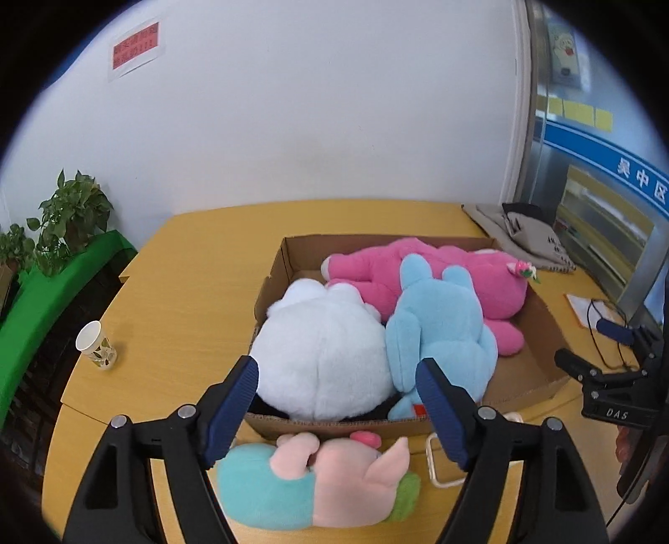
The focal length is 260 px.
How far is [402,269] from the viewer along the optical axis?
0.31 meters

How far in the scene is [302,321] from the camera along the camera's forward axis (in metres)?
0.24

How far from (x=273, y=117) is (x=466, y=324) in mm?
763

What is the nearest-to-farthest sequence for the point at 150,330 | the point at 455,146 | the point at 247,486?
the point at 247,486
the point at 150,330
the point at 455,146

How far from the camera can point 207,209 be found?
820mm

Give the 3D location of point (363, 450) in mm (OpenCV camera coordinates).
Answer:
(24, 137, 187)

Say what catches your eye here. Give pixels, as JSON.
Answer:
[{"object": "red wall sign", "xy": [136, 51]}]

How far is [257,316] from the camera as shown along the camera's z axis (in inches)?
12.30

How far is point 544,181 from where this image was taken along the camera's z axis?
0.69m

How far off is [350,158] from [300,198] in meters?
0.22

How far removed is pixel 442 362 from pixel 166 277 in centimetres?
58.4

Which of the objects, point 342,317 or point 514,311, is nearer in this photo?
point 342,317

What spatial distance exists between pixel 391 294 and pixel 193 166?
0.79 meters

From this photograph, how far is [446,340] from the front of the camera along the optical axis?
0.25m

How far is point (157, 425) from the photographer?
63 mm

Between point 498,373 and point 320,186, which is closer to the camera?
point 498,373

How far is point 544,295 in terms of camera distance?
46.0 centimetres

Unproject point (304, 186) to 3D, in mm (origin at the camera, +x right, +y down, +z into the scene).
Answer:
(-105, -341, 806)
